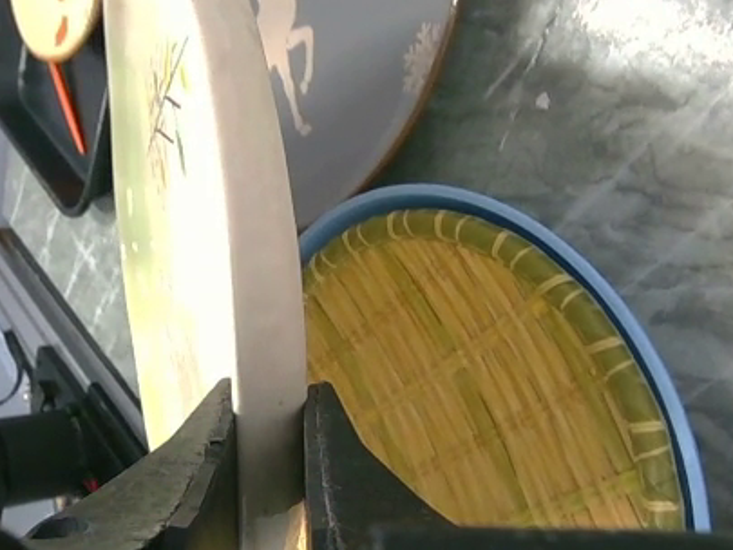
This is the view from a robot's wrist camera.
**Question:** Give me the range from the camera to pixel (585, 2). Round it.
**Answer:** Approx. 0.23 m.

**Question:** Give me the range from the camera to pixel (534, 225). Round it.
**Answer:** Approx. 0.21 m.

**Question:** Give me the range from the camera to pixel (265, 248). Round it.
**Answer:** Approx. 0.12 m.

